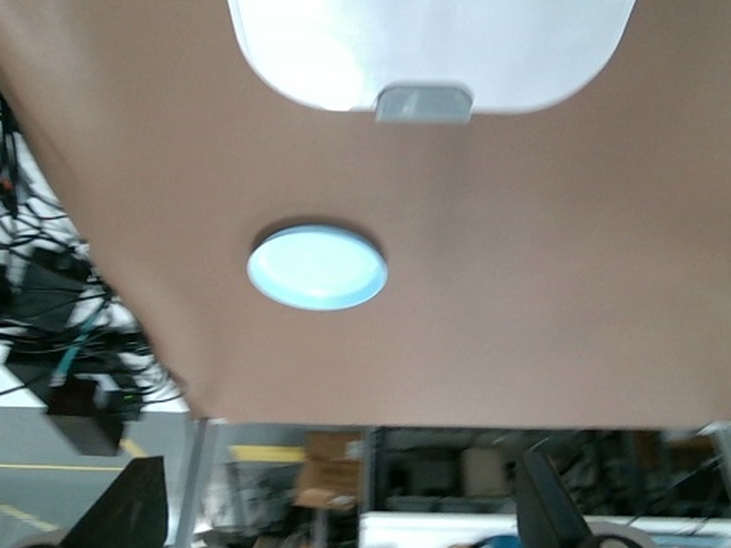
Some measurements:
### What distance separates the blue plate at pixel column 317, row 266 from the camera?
32.5 inches.

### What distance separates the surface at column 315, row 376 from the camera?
45.2 inches.

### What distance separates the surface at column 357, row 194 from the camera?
27.9 inches.

